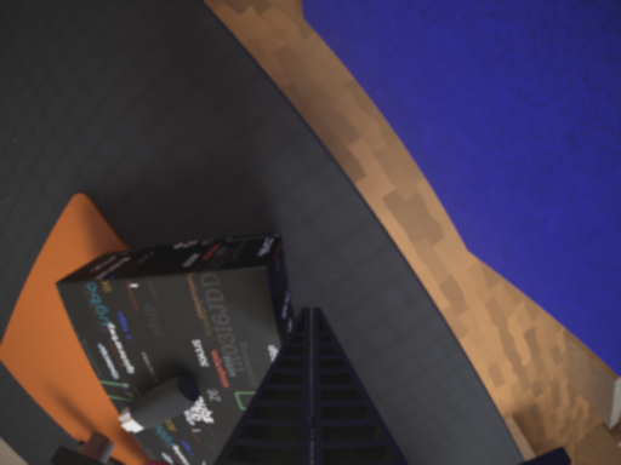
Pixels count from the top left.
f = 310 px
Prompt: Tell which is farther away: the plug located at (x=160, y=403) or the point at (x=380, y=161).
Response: the point at (x=380, y=161)

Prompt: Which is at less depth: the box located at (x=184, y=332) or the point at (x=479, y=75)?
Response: the box located at (x=184, y=332)

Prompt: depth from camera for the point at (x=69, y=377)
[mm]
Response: 180 millimetres

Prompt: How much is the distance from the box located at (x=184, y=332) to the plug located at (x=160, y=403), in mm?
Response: 36 millimetres

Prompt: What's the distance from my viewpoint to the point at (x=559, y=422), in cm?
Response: 135.0 centimetres

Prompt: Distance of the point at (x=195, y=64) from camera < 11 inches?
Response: yes

